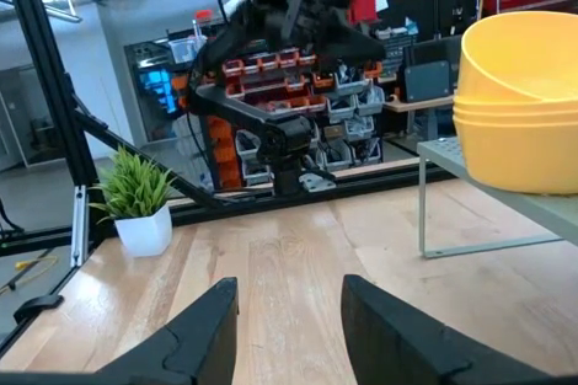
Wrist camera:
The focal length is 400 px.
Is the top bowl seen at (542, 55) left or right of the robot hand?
right
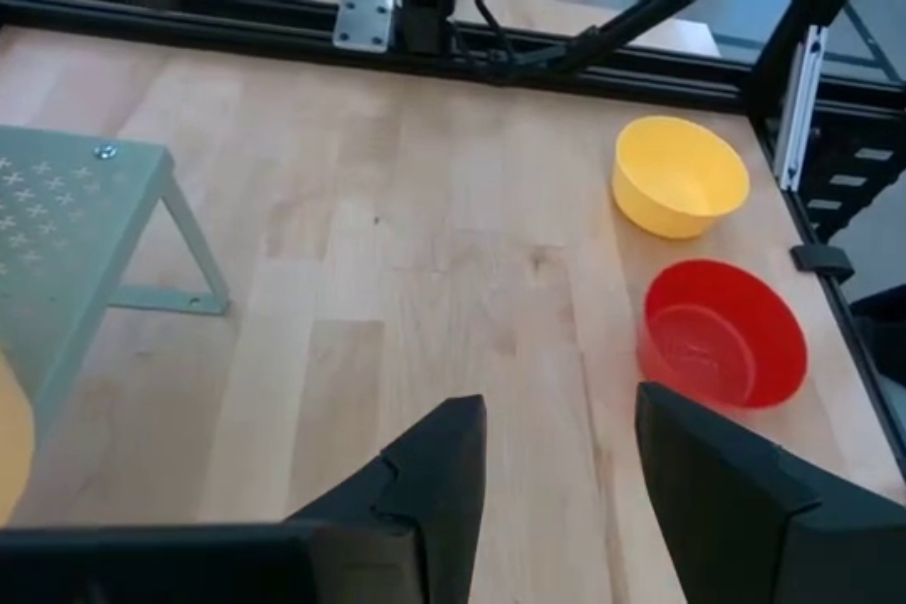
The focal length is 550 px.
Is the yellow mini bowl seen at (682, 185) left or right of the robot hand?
right
